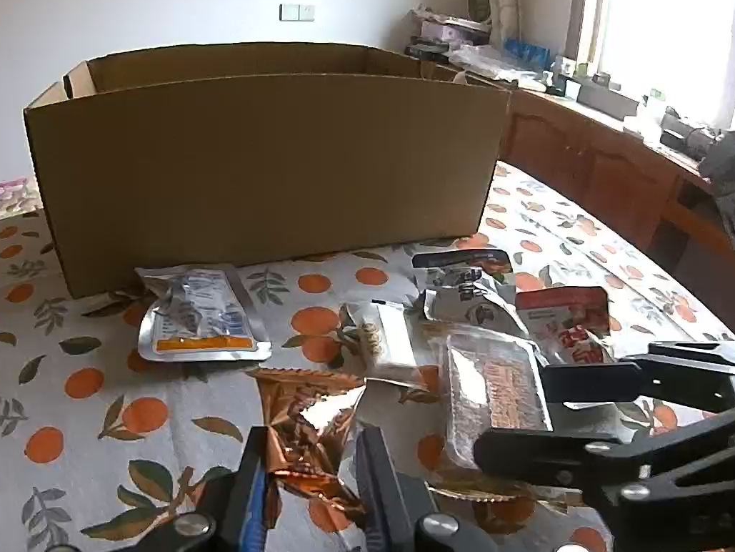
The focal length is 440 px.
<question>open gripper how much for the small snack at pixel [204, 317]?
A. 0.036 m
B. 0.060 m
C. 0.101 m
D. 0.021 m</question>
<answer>B</answer>
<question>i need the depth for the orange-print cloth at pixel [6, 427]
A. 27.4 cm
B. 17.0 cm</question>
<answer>B</answer>
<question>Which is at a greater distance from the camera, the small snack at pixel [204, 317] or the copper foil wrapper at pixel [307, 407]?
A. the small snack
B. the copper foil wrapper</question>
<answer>A</answer>
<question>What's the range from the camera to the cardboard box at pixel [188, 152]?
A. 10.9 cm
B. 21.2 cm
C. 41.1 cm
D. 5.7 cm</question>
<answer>B</answer>
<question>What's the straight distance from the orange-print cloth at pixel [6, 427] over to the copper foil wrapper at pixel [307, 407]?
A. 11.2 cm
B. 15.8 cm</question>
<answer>B</answer>
